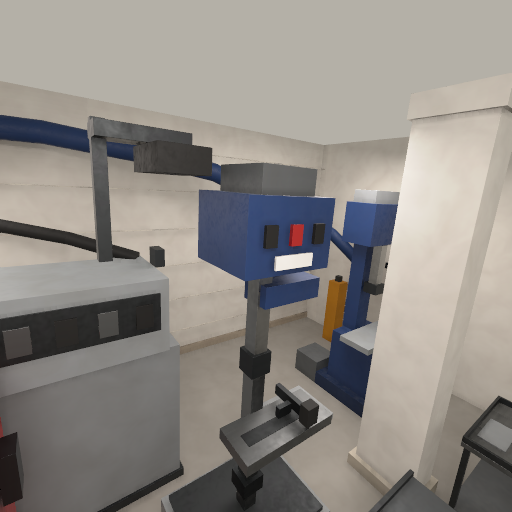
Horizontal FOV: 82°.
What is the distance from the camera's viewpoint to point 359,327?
3977mm

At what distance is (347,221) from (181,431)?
3097mm

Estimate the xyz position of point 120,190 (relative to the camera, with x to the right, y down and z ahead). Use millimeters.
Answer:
(-1688, -816, 3640)

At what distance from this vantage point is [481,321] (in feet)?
12.271

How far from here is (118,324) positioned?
2.034m

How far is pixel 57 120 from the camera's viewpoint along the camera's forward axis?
3.129 m

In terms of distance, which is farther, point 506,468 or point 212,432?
point 212,432

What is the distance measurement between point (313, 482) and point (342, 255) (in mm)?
3570

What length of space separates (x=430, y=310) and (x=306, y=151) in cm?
386.1

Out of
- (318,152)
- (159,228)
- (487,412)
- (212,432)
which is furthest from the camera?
(318,152)

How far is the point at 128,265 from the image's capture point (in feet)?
8.067

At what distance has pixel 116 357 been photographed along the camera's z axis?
209.3cm

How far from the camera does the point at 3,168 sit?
9.719ft

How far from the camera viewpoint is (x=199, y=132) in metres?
4.064

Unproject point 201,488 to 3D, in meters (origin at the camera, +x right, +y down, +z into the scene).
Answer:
(-0.456, 1.944, 2.443)

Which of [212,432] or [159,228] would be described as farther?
[159,228]

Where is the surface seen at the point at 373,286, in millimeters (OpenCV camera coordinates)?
(1476, 383, 3670)

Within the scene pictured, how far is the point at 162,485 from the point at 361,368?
2.455 meters

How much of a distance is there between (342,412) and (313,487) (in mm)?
1100

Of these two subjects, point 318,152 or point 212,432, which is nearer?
point 212,432

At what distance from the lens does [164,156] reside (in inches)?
57.13

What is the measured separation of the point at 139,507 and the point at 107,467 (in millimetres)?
507

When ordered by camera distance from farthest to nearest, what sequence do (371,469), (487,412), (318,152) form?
(318,152), (371,469), (487,412)
